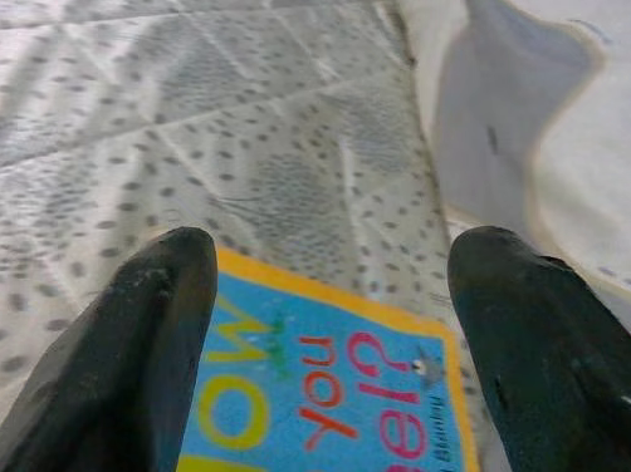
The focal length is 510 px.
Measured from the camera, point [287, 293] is 0.268 meters away.
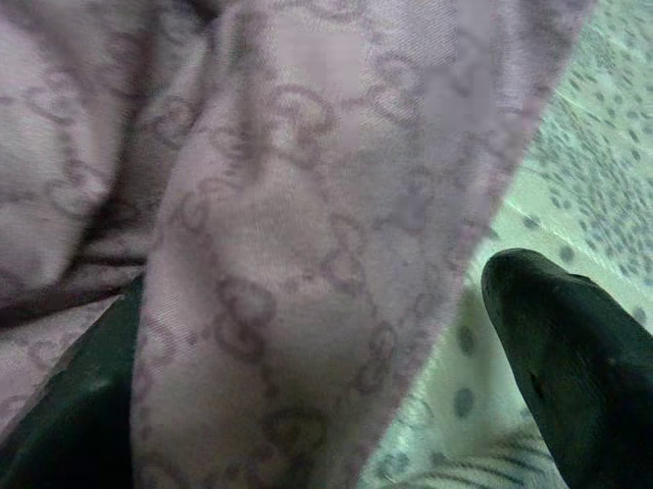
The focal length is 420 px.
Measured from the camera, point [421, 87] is 0.067 meters away.
